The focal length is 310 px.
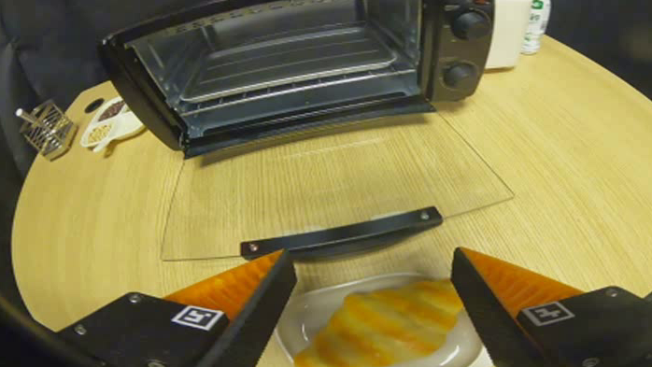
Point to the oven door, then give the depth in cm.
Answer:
[327,187], 30.0 cm

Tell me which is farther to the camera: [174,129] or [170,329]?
[174,129]

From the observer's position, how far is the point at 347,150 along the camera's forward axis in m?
0.33

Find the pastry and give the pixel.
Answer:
(383, 331)

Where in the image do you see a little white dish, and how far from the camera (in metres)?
(112, 123), 0.434 metres

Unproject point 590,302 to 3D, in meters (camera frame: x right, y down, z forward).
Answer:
(0.084, 0.050, 0.066)

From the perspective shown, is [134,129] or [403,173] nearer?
[403,173]

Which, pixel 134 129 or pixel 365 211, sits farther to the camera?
pixel 134 129

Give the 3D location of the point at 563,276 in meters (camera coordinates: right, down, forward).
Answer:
(0.202, 0.103, 0.198)

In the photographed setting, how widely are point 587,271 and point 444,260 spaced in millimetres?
144

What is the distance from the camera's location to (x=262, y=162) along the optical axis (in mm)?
334

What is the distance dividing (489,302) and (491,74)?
41.2cm

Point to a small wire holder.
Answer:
(47, 128)

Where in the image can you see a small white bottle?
(535, 14)

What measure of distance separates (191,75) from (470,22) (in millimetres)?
343

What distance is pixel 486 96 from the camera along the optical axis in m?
0.35

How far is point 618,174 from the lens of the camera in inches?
9.37

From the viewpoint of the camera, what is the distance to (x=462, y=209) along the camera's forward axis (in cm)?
26.2

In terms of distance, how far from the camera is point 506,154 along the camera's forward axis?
0.29m

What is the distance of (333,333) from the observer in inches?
7.26

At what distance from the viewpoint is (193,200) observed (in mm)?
313

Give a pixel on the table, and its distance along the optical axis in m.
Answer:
[607,159], 0.254 m

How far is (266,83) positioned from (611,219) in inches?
16.28
